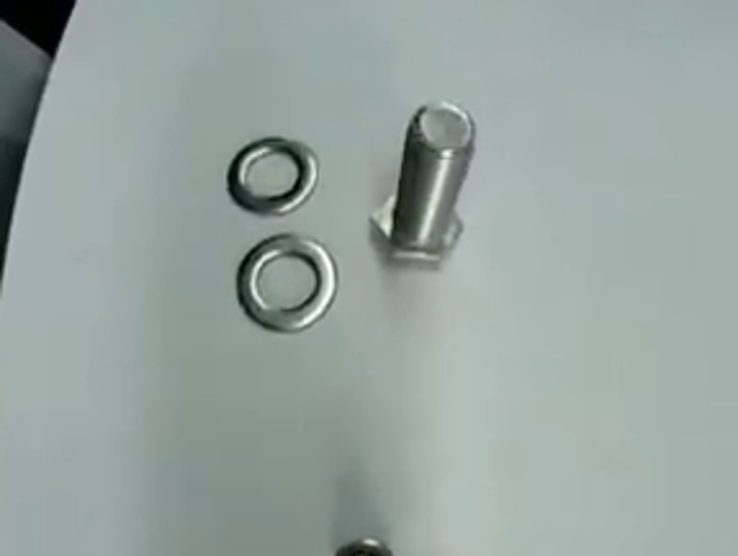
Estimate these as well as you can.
Which is further off, the spot at (605,405) or the threaded stud at (430,178)?
Answer:
The spot at (605,405)
What's the depth to the spot at (243,539)? Roughly is fine.
Answer:
About 6 in
What's the camera's distance to the spot at (29,258)? Roughly is fine.
Answer:
About 8 in
I want to know how far the white table at (716,305) is from the camera. Roughly is fine.
Answer:
About 8 in
